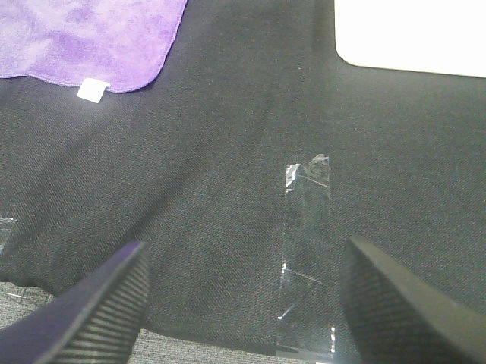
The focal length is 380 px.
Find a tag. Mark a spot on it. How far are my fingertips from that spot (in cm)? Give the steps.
Where the fingertips would meet: at (243, 267), depth ≈ 12.0 cm
Tag: at (93, 89), depth ≈ 45.1 cm
Forward = object depth - fingertip depth = 45.1 - 12.0 = 33.1 cm
Right of the fingertips ≈ -17.6 cm
Down from the fingertips ≈ -12.5 cm
Straight-line distance = √(forward² + right² + down²) = √(33.1² + (-17.6)² + (-12.5)²) = 39.5 cm
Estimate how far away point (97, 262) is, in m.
0.34
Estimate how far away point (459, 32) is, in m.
0.51
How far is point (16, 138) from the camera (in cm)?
41.1
